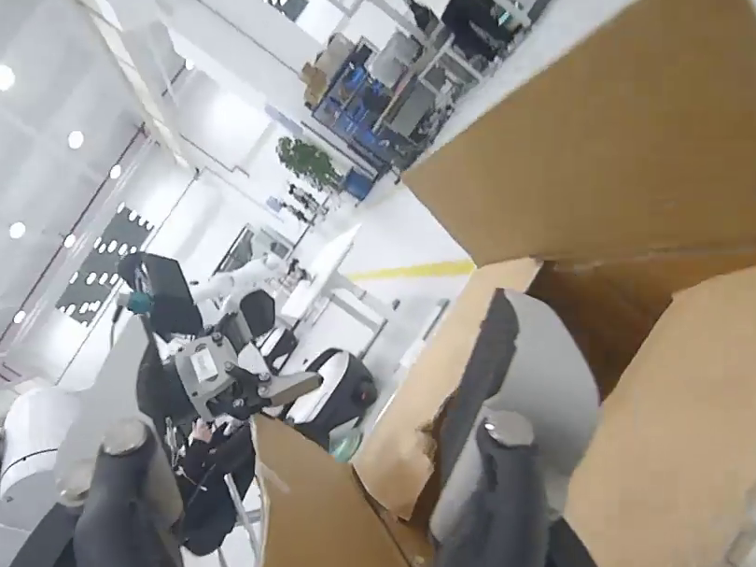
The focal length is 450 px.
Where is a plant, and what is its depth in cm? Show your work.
Pixel: (303, 159)
Edge pixels: (277, 142), (340, 181)
Span in pixels = sqrt((340 - 277)^2 + (181 - 142)^2) = 74 px
Real span ≈ 114.8 cm
Distance from the camera = focal length * real span / span in pixels = 450 * 114.8 / 74 = 698.1 cm
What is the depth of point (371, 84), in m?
5.83
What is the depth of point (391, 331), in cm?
289.5
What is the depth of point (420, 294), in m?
2.83
